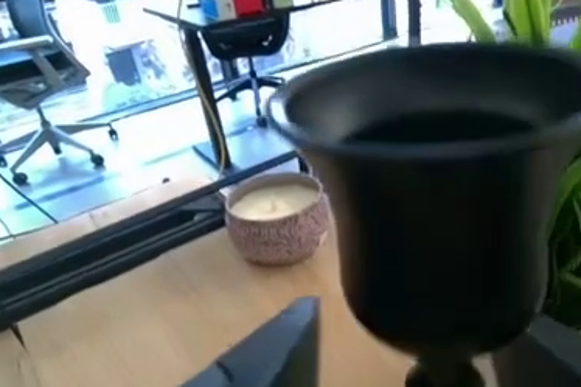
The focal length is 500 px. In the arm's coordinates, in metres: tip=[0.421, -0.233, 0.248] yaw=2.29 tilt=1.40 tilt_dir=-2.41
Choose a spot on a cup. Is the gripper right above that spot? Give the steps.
Cup: pixel (441, 181)
Going straight down, the gripper lands at: (414, 316)
Error right in the image ≈ 0.004 m
Error up in the image ≈ -0.029 m (measured in the arm's xy plane; from this camera angle, the point appears above the landing spot)
Image right, in the arm's axes = (cos(yaw), sin(yaw)) = (cos(2.29), sin(2.29)) = (-0.659, 0.752)
Image up, in the arm's axes = (-sin(yaw), cos(yaw)) = (-0.752, -0.659)
Move = error right × image right + error up × image up = 0.004 × (-0.659, 0.752) + (-0.029) × (-0.752, -0.659) = (0.019, 0.022) m
Goal = tip + move = (0.421, -0.233) + (0.019, 0.022) = (0.440, -0.211) m
Distance to move = √(0.019² + 0.022²) = 0.029 m
Lined up (within 0.02 m)? 0.029 ≥ 0.02, so no
